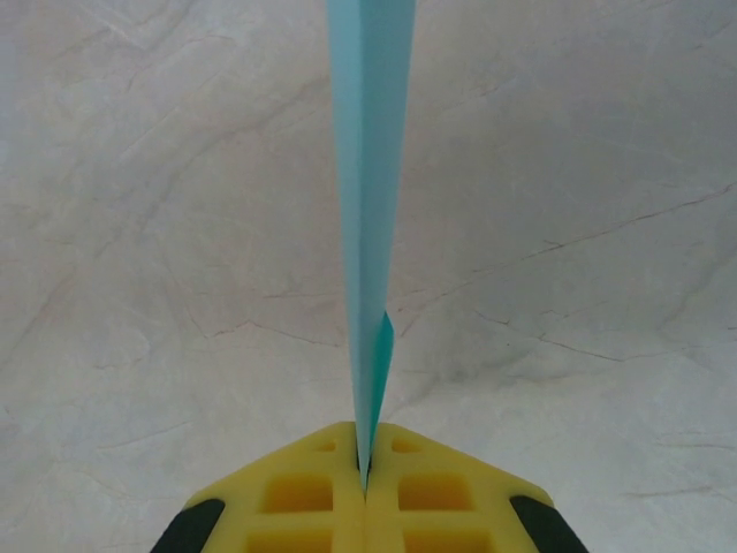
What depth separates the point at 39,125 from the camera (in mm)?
386

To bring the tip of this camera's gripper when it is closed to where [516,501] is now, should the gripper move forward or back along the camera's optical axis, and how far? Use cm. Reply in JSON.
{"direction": "back", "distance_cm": 3.1}

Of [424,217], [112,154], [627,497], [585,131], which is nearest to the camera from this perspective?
[627,497]

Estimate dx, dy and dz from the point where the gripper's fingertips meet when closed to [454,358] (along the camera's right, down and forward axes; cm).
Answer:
(4.1, 0.1, 11.0)

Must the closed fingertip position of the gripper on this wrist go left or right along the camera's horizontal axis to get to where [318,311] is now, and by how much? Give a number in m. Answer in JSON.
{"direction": "left", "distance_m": 0.024}

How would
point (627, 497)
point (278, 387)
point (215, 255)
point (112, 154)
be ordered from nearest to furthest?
point (627, 497) → point (278, 387) → point (215, 255) → point (112, 154)

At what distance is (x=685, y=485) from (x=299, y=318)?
0.178 m

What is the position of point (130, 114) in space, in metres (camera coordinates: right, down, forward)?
(-0.171, -0.121, 0.331)

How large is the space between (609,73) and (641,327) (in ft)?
0.349

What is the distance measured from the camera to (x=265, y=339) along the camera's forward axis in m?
0.251

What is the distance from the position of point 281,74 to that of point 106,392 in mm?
239

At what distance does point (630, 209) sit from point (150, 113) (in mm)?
308

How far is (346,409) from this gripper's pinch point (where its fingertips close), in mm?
135

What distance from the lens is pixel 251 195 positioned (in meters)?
0.268

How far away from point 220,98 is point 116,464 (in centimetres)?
24.8

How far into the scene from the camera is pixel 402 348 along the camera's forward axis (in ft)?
0.704

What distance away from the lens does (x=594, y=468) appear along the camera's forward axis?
0.571ft

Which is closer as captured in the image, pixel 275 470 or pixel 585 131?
pixel 275 470

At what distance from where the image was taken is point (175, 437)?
27.3cm

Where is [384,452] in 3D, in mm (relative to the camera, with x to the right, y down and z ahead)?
(4, 30, 78)

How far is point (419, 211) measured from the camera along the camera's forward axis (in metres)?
0.219

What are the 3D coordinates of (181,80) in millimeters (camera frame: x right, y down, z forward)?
(-125, -137, 310)

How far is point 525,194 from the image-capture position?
0.198 meters

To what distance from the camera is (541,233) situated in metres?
0.193

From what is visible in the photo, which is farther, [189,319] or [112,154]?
[112,154]

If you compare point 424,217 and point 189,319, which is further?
point 189,319
